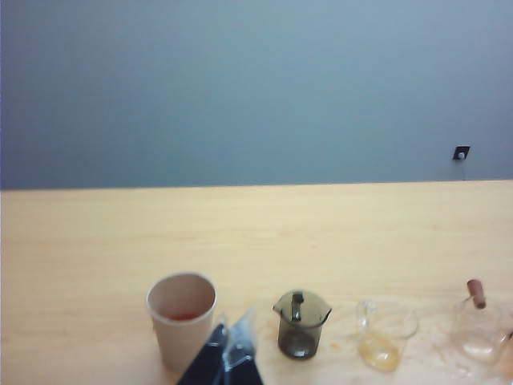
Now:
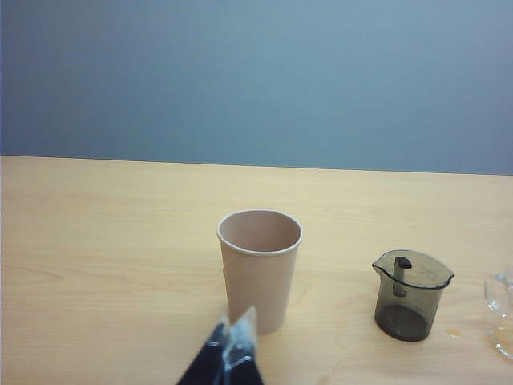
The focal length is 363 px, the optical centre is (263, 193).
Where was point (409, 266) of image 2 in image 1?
[303, 301]
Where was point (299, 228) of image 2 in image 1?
[214, 292]
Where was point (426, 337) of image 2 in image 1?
[314, 355]
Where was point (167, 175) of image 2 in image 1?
[94, 205]
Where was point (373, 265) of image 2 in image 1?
[274, 307]
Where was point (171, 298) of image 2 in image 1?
[111, 348]
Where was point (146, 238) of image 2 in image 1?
[80, 286]
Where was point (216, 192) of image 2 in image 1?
[143, 223]
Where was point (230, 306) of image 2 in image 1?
[162, 355]
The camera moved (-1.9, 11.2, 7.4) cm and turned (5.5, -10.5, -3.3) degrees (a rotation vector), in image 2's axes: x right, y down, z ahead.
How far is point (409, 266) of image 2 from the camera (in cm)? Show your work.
Same point in image 1: (303, 301)
Lens distortion: small
Corrected for the turn = (303, 301) rotated by (-5.5, 10.5, 3.3) degrees = (367, 349)
Shift in y = 349 − 266 = 83 px
Pixels from centre = 349 − 193 = 156 px
Depth = (focal length × move down − pixels from centre × move ahead) ÷ shift = (363 × 11.2 − 156 × 7.4) ÷ 83 = (4065.6 − 1154.4) ÷ 83 = 2911.2 ÷ 83 = 35.1 cm
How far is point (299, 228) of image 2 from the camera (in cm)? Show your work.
Same point in image 1: (214, 292)
Lens distortion: small
Corrected for the turn = (214, 292) rotated by (-5.5, 10.5, 3.3) degrees = (274, 328)
Shift in y = 328 − 228 = 100 px
Pixels from centre = 328 − 193 = 135 px
Depth = (focal length × move down − pixels from centre × move ahead) ÷ shift = (363 × 11.2 − 135 × 7.4) ÷ 100 = (4065.6 − 999) ÷ 100 = 3066.6 ÷ 100 = 30.7 cm
